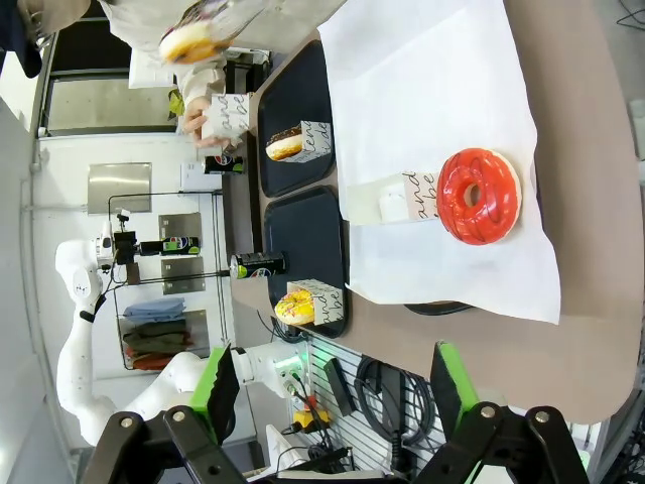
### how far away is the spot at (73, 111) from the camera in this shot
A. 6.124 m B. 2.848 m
B

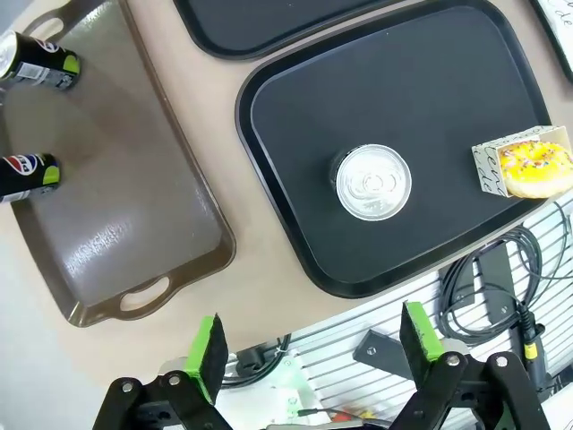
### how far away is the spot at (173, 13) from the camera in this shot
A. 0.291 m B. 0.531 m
A

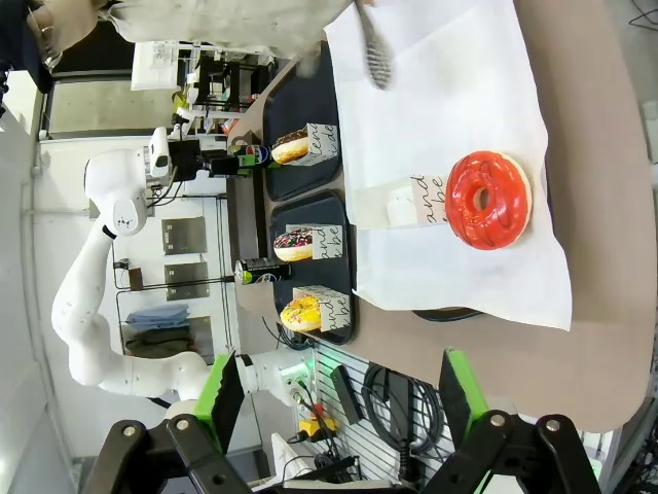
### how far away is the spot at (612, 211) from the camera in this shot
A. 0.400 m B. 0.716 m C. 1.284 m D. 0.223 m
D

